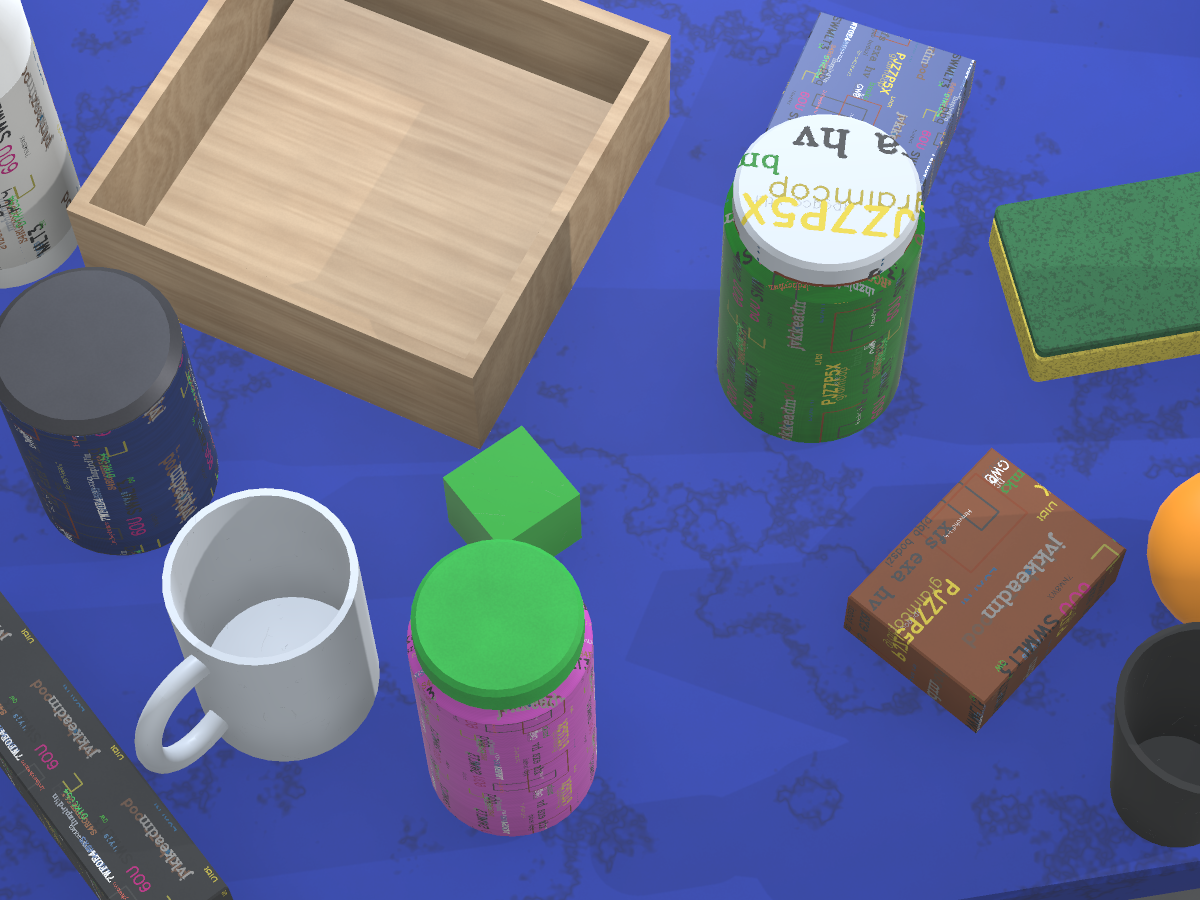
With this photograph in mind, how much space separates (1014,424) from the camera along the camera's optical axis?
113.9 centimetres

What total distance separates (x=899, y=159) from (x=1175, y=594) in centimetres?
20.0

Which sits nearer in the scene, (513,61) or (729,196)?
(729,196)

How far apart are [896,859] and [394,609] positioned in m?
0.22

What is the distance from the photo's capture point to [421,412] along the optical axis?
44.59 inches

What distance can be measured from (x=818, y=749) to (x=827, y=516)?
0.10 meters

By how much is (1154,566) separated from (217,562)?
1.193ft

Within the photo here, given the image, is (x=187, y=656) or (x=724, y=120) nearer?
(x=187, y=656)

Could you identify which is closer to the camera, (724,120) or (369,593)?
(369,593)

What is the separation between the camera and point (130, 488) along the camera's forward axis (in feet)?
3.49

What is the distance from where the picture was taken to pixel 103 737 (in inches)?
40.52

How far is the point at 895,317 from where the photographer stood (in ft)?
3.50

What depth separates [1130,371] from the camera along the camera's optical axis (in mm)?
1150

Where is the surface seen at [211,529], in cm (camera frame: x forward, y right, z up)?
(103.1, -14.6, -3.0)

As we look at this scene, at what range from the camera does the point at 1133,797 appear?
40.19 inches

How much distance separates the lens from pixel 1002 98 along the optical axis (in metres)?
1.22

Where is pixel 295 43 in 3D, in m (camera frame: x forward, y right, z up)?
(1.233, -0.137, 0.183)
